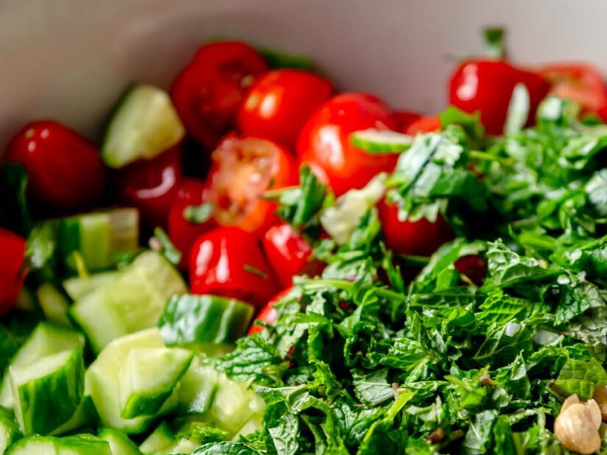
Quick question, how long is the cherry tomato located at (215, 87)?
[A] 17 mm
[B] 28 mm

[B] 28 mm

